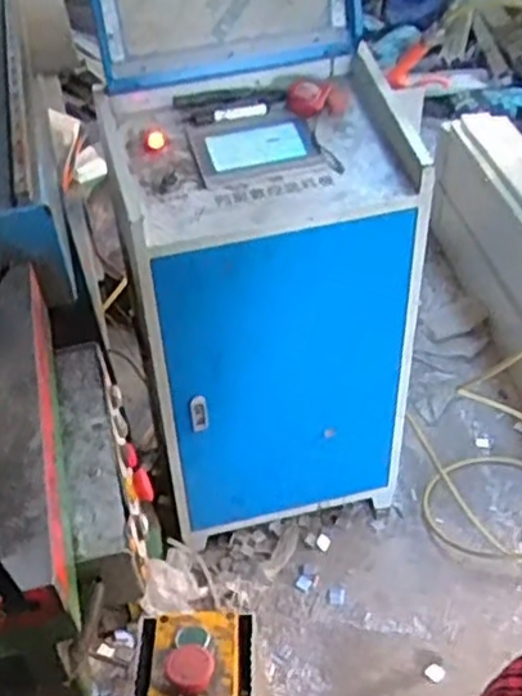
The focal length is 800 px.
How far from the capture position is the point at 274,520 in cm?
165.6

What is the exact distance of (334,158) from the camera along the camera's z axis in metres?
1.333

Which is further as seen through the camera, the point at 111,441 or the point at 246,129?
the point at 246,129

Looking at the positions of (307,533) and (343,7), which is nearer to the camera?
(343,7)

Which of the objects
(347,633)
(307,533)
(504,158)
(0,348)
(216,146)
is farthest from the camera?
(504,158)

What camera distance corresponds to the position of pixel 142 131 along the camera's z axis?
1351 millimetres

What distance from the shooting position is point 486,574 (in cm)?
158.4

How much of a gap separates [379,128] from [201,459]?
0.660 metres

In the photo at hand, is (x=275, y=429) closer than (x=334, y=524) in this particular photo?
Yes

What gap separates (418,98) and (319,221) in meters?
0.282

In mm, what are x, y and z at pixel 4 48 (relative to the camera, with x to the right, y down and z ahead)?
(-439, -506, 1393)

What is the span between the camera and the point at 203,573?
1564 mm

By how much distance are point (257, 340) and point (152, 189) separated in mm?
316

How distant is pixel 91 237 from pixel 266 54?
2.932ft

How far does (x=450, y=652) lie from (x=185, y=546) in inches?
21.81

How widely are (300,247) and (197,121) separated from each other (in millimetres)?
274

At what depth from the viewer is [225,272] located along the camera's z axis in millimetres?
1280

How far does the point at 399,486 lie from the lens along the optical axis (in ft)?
5.789

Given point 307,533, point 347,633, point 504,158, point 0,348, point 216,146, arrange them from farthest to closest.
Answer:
1. point 504,158
2. point 307,533
3. point 347,633
4. point 216,146
5. point 0,348

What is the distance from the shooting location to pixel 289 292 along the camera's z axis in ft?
4.472

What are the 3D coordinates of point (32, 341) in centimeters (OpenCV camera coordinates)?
(-25.4, -0.6, 87.7)

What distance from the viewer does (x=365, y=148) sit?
51.91 inches

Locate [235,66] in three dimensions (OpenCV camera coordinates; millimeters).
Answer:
(-45, -472, 1407)
